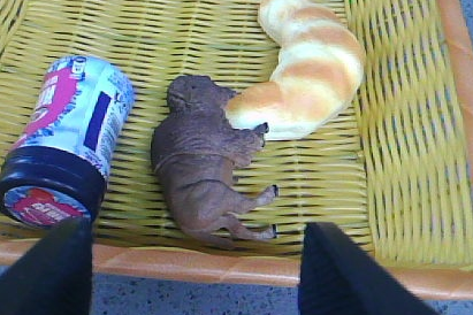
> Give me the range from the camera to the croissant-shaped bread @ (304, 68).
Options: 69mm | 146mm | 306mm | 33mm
306mm
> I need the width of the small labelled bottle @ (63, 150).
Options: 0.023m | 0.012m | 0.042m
0.042m
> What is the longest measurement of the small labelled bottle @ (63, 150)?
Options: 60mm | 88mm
88mm
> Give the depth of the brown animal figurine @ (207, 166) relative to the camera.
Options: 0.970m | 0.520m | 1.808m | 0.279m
0.279m
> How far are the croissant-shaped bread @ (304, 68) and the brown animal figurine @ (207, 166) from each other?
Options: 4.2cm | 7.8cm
7.8cm
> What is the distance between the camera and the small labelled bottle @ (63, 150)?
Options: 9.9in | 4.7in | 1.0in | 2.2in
9.9in
